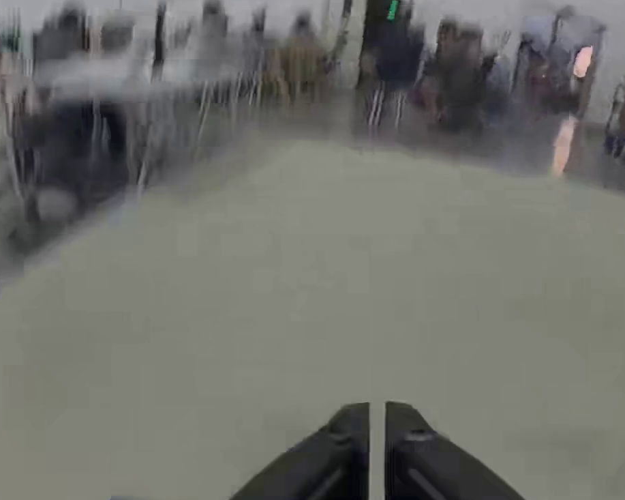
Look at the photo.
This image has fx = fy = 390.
Question: Tell me which of the spot at pixel (390, 116) and the spot at pixel (316, 286) sits nearer to the lens.
Answer: The spot at pixel (316, 286)

Question: How far is the spot at pixel (213, 378) from me, looking through this camera, in metres?
Answer: 0.469 meters

Question: So how far is the spot at pixel (624, 225) from the spot at pixel (390, 116), in metres?
Answer: 3.594 meters

Question: I want to know how far the spot at pixel (624, 225) is from the camera. (in metres)
Answer: 0.909 meters

Question: Find the distance between the spot at pixel (416, 232) and the camera. (in metres)
Answer: 0.819 meters

